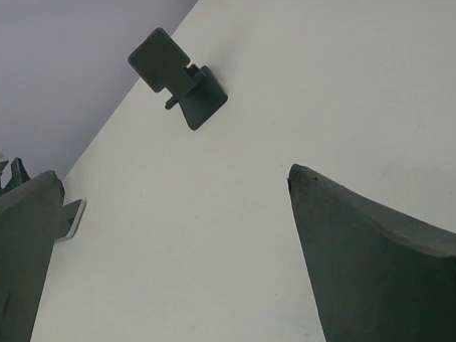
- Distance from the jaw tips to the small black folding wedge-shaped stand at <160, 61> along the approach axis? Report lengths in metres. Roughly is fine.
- 0.34 m along the approach axis.
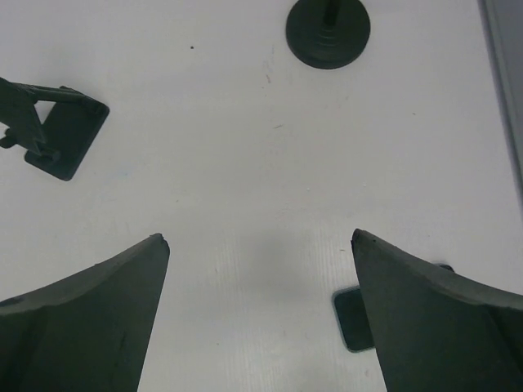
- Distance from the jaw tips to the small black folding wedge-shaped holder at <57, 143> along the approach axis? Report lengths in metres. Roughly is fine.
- 0.24 m along the approach axis.
